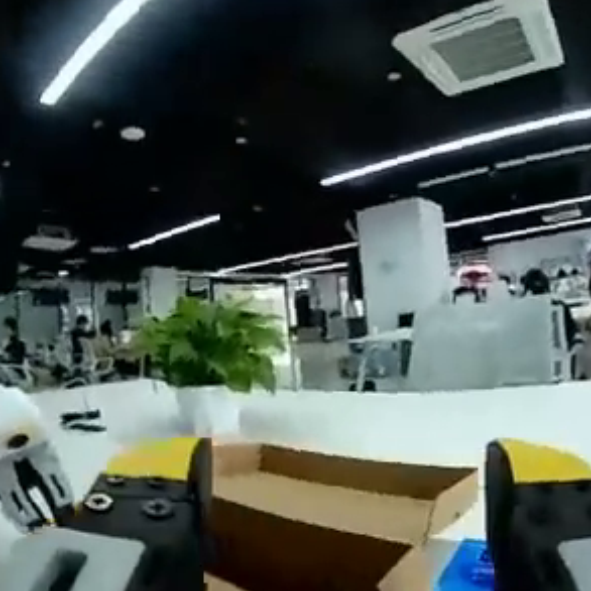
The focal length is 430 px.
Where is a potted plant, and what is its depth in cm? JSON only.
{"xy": [212, 345], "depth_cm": 88.7}
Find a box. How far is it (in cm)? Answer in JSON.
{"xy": [321, 577], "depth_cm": 28.4}
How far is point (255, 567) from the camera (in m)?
0.325
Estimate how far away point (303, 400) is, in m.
1.278
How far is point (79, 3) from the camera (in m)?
1.774
